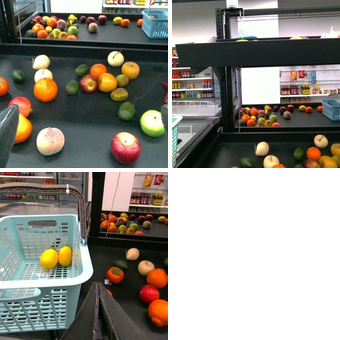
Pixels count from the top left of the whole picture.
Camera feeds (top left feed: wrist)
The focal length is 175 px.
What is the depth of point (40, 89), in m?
0.708
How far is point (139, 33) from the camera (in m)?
1.696
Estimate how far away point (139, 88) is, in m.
0.853
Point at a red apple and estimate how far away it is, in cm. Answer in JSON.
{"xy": [126, 147], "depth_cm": 48.9}
